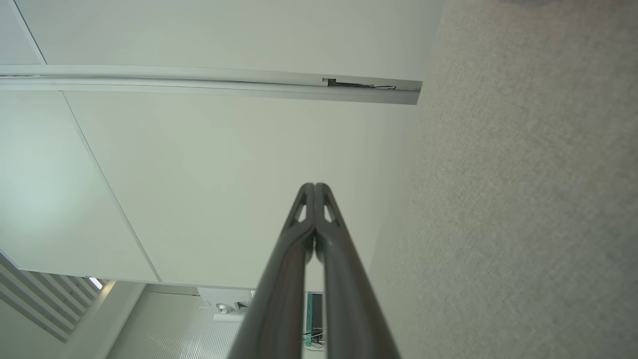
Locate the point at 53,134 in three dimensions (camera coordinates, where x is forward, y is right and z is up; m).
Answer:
(0.715, -0.813, 0.127)

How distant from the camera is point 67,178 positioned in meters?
0.811

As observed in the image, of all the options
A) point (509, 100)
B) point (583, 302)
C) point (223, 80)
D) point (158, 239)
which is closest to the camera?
point (583, 302)

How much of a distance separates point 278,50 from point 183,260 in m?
0.968

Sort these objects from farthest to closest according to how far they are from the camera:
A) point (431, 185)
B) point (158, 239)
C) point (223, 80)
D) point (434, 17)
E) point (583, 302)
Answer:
point (158, 239)
point (223, 80)
point (434, 17)
point (431, 185)
point (583, 302)

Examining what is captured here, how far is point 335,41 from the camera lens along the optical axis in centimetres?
57.3

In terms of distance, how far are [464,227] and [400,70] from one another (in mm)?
506

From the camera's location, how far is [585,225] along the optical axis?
118mm

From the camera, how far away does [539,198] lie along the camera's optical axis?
5.70 inches

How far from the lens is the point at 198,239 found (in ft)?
3.277

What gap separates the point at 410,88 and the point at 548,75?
0.537m

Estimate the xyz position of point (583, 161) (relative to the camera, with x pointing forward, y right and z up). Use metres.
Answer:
(0.120, 0.138, 0.007)

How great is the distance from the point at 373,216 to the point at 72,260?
1.308 metres

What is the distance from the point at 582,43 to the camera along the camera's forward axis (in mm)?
121

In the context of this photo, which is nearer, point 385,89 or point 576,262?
point 576,262

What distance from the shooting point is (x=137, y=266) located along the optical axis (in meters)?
1.052

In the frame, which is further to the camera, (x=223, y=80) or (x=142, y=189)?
(x=142, y=189)

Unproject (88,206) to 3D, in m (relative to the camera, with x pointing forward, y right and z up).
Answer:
(0.882, -0.853, -0.116)

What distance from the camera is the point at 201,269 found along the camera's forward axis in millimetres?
1093

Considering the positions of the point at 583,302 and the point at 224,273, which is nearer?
the point at 583,302

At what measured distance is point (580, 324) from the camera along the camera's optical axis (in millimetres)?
116

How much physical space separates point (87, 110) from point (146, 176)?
0.247 metres

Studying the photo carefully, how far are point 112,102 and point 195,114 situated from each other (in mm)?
233
